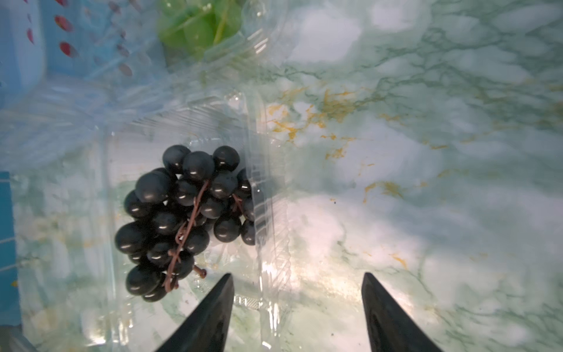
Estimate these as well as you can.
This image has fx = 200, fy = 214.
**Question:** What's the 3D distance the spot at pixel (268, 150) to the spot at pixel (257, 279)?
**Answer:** 9.8 cm

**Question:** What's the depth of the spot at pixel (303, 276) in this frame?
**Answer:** 14.5 cm

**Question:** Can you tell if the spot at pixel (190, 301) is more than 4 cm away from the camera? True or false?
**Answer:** True

